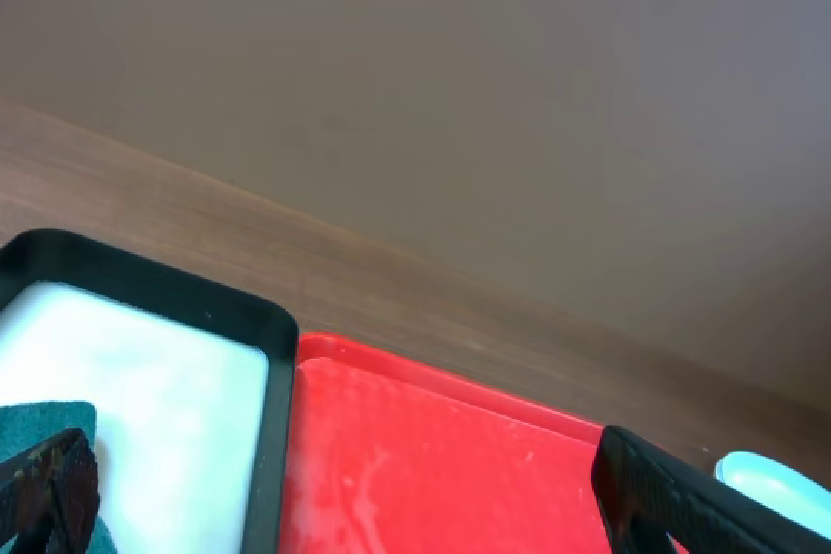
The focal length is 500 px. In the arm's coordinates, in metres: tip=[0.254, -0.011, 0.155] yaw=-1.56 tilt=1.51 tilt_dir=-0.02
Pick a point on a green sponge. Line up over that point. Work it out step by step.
Green sponge: pixel (3, 430)
Going straight down, the gripper lands: below the picture
Offset right in the picture ≈ -0.100 m
Offset up in the picture ≈ 0.089 m
Picture right, in the arm's axes = (cos(yaw), sin(yaw)) = (cos(-1.56), sin(-1.56)) = (0.011, -1.000)
Picture up, in the arm's axes = (-sin(yaw), cos(yaw)) = (1.000, 0.011)
Move = offset right × picture right + offset up × picture up = -0.100 × (0.011, -1.000) + 0.089 × (1.000, 0.011) = (0.088, 0.101) m
Goal = tip + move = (0.254, -0.011) + (0.088, 0.101) = (0.342, 0.090) m
Length of the move = √(0.088² + 0.101²) = 0.134 m
Lined up already (within 0.02 m)? 0.134 ≥ 0.02, so no
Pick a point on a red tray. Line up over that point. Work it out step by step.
Red tray: pixel (439, 467)
Going straight down, the gripper lands: below the picture
Offset right in the picture ≈ 0.148 m
Offset up in the picture ≈ 0.171 m
Picture right, in the arm's axes = (cos(yaw), sin(yaw)) = (cos(-1.56), sin(-1.56)) = (0.011, -1.000)
Picture up, in the arm's axes = (-sin(yaw), cos(yaw)) = (1.000, 0.011)
Move = offset right × picture right + offset up × picture up = 0.148 × (0.011, -1.000) + 0.171 × (1.000, 0.011) = (0.173, -0.146) m
Goal = tip + move = (0.254, -0.011) + (0.173, -0.146) = (0.427, -0.157) m
Length of the move = √(0.173² + (-0.146)²) = 0.226 m
Lined up already (within 0.02 m)? 0.226 ≥ 0.02, so no
